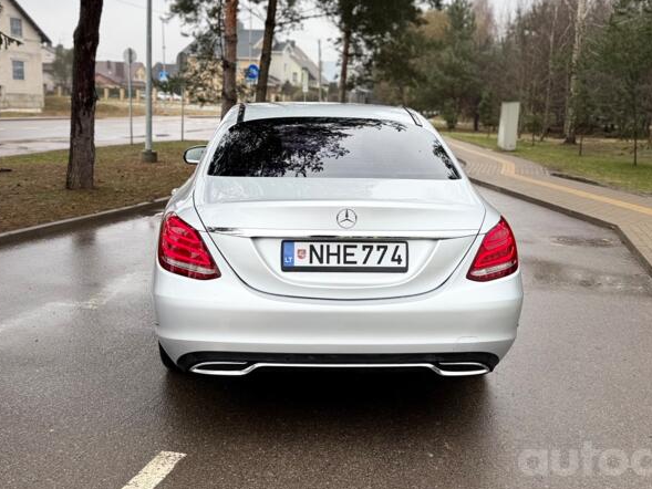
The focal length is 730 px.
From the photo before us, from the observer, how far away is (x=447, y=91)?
59792 mm

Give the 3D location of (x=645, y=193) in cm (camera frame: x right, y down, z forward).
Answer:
(691, -111, 1567)

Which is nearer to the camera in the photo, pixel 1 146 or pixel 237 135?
pixel 237 135

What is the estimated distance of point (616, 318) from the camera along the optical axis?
5.91 meters

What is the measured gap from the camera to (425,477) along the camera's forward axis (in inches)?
124

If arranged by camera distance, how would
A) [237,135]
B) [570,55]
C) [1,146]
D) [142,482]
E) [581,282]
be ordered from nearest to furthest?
[142,482] → [237,135] → [581,282] → [1,146] → [570,55]

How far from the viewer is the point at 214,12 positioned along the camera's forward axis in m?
22.7

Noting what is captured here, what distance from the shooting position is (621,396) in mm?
4160

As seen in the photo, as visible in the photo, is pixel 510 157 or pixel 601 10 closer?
pixel 510 157

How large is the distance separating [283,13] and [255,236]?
2383 centimetres

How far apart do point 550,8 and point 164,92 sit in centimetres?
2730

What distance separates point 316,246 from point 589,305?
149 inches

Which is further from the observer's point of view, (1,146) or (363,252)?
(1,146)

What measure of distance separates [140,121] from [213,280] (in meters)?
43.3

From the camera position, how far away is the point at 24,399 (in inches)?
152

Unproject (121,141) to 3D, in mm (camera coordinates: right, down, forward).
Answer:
(-7299, -3689, 25830)

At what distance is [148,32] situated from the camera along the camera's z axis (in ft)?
60.6

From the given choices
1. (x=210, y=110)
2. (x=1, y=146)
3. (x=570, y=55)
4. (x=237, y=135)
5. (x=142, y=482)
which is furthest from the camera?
(x=210, y=110)

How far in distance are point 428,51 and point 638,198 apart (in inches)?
1667

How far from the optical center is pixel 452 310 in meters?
3.36

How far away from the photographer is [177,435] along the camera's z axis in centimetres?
349

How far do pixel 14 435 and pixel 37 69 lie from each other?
59600 millimetres

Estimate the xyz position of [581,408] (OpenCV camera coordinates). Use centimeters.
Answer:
(139, 90, 396)
